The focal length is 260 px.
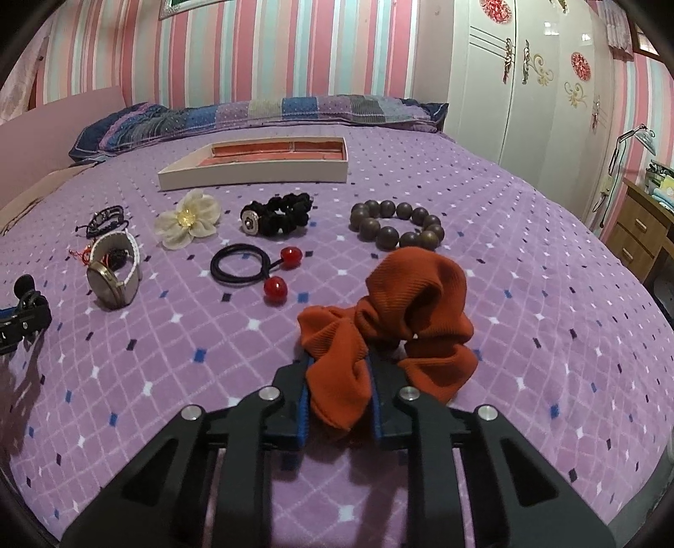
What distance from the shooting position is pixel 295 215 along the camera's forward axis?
0.721 feet

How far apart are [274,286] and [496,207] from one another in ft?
1.17

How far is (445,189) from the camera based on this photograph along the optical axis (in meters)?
0.38

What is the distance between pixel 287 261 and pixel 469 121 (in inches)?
54.64

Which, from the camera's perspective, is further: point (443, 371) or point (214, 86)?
point (214, 86)

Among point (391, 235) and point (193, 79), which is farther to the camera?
point (193, 79)

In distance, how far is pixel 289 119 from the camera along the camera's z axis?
3.331 ft

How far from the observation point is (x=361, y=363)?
0.292 feet

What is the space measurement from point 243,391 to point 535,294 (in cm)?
23.1

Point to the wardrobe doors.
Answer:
(527,76)

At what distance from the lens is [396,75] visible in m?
1.37

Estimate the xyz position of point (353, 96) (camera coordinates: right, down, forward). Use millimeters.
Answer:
(82, -938, 1120)

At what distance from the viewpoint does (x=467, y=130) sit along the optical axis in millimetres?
1085

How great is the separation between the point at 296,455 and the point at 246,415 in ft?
0.16

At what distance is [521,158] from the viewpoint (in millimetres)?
1149

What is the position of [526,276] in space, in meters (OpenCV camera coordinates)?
(0.178, 0.000, 0.198)

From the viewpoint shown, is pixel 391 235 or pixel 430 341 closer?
pixel 430 341

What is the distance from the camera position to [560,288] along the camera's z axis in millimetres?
187
